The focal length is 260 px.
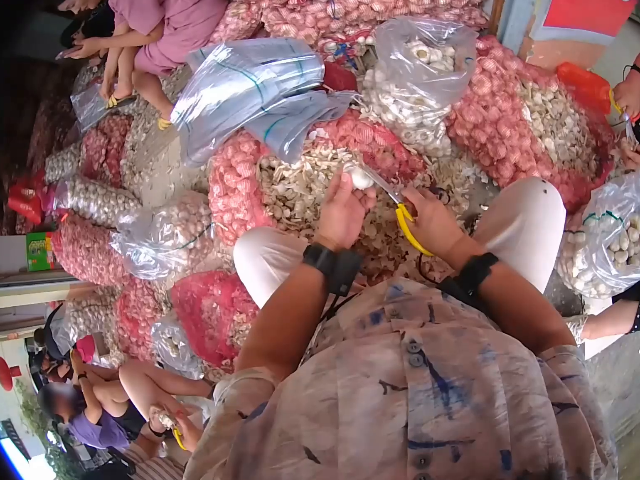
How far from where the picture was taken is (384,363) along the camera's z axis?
0.186 metres

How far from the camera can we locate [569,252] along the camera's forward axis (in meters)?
0.454

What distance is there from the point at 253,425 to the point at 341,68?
1051 mm

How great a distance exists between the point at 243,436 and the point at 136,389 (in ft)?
2.887

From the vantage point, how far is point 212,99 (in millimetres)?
854

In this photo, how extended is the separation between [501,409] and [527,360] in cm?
5.4

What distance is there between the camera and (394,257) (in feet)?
2.450

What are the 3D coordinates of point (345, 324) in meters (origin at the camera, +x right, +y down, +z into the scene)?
(0.033, 0.109, 0.318)

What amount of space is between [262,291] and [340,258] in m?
0.188

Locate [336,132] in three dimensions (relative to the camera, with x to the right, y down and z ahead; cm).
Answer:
(4.2, -32.1, 71.7)

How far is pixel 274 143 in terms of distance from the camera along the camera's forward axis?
61.6 cm

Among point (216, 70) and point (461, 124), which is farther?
point (216, 70)

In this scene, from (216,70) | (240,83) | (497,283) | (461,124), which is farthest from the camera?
(240,83)

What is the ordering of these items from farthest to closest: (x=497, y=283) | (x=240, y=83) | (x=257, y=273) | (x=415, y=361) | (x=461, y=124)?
(x=240, y=83)
(x=461, y=124)
(x=257, y=273)
(x=497, y=283)
(x=415, y=361)

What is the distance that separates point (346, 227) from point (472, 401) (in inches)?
12.70

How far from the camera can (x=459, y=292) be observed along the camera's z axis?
1.136ft

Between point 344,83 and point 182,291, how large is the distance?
47.44 inches

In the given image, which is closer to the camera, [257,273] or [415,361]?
[415,361]

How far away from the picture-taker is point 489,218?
39.4 cm

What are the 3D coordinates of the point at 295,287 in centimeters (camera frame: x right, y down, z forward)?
(-3.7, 7.1, 38.0)

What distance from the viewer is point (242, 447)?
14.9 cm

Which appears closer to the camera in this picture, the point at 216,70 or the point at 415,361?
the point at 415,361

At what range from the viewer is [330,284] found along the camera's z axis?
0.387 meters
